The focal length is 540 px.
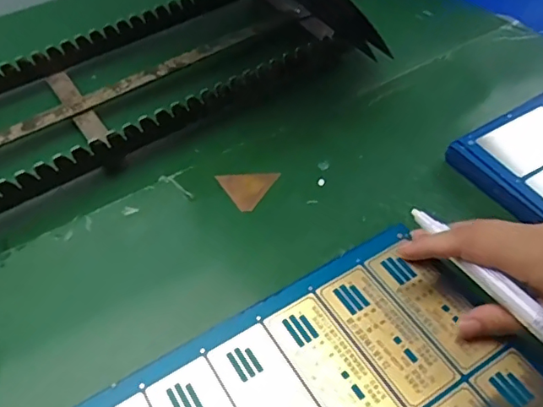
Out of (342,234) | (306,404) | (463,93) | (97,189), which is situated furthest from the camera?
(463,93)

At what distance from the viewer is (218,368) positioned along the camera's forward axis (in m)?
0.33

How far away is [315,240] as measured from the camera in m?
0.43

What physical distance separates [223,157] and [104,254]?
0.425ft

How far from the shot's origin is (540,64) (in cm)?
56.2

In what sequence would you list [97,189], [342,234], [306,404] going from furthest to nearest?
[97,189] > [342,234] > [306,404]

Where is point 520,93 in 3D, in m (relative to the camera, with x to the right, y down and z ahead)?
(0.254, -0.112, 0.540)

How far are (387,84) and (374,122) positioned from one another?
2.12 inches

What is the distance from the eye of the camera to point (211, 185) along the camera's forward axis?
45.9 centimetres

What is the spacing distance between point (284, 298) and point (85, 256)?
0.564ft

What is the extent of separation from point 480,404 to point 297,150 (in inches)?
10.19

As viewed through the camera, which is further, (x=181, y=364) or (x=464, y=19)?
(x=464, y=19)

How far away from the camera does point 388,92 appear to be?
0.53 metres

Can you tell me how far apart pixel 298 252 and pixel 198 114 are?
6.23 inches

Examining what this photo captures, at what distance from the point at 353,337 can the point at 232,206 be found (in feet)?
0.52

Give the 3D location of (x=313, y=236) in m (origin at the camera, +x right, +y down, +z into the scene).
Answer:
(0.034, 0.026, 0.433)

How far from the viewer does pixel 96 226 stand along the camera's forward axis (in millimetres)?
441

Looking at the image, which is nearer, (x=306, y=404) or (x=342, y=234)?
(x=306, y=404)

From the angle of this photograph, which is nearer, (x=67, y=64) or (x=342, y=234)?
(x=342, y=234)

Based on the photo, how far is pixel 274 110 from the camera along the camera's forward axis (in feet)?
1.63

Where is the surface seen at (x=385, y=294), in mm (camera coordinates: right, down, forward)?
(77, 61, 360)

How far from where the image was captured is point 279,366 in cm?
33.1

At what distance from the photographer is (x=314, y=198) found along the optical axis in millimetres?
449
